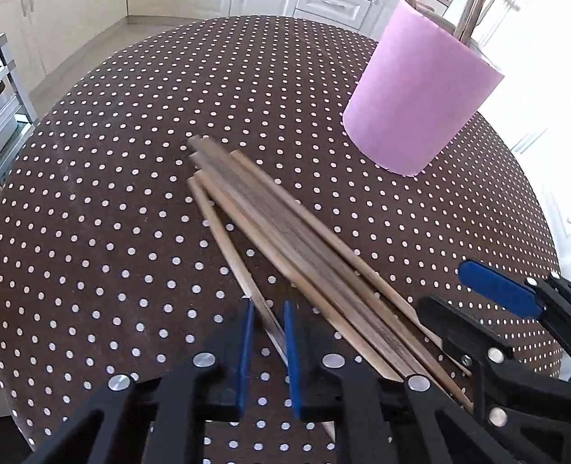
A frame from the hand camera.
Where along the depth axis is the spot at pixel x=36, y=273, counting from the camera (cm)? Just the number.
12.7
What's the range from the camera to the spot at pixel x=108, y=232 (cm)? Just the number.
15.2
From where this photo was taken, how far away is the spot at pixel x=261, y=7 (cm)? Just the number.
129.7
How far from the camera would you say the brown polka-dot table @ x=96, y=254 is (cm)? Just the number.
14.4
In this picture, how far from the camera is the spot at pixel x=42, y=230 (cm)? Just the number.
13.9
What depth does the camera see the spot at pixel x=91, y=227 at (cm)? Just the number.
15.1
